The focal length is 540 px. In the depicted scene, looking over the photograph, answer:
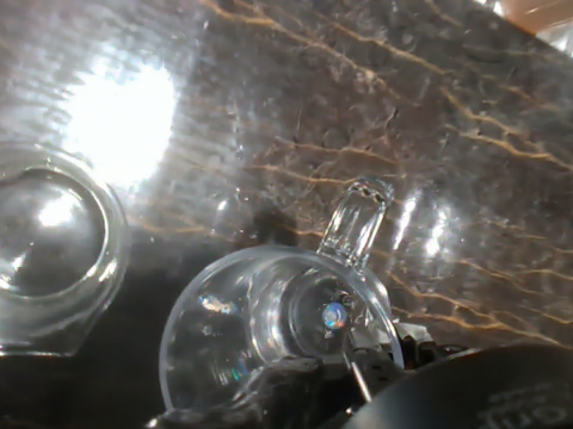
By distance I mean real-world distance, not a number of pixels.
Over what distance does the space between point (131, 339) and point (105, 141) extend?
124 millimetres

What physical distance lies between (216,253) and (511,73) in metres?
0.280

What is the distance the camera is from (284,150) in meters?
0.371

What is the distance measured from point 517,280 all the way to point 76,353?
0.339 m

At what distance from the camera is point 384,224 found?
0.400m

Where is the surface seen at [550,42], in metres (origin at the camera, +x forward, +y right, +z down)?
(0.454, 0.222, -0.145)

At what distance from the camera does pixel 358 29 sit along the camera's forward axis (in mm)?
389

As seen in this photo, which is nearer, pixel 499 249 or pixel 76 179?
pixel 76 179

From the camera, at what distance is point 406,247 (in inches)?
16.05

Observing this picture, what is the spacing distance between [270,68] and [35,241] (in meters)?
0.183

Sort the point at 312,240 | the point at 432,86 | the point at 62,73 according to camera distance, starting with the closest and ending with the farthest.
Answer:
the point at 62,73 → the point at 312,240 → the point at 432,86

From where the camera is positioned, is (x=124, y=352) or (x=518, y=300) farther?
(x=518, y=300)

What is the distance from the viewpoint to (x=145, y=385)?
34.3 centimetres

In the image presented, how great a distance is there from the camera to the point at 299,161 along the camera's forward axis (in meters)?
0.375

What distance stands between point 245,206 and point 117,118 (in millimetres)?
97

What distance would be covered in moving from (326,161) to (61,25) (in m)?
0.187

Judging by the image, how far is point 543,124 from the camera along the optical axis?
1.480 ft

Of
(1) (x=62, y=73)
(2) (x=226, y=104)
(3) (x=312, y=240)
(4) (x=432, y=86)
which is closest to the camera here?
(1) (x=62, y=73)

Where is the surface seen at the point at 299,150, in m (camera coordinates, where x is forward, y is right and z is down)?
(0.375, 0.009, -0.044)

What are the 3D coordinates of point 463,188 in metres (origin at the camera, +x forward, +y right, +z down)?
(0.425, 0.140, -0.020)

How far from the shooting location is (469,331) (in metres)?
0.430

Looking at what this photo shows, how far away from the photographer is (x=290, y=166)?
1.225ft

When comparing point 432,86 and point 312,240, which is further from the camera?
point 432,86
